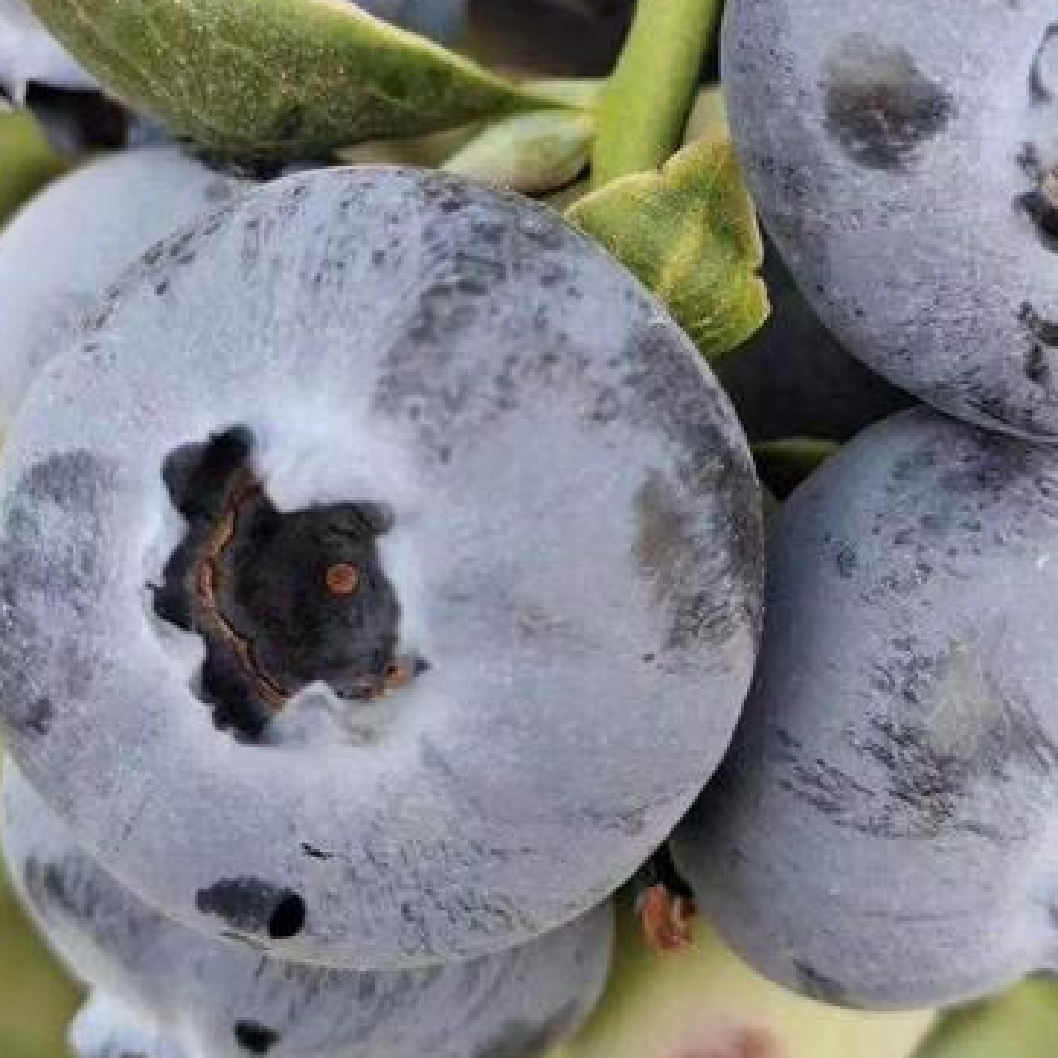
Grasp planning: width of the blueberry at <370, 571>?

About 16 mm across.

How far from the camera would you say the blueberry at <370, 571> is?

The camera is 82 mm from the blueberry at <370, 571>.

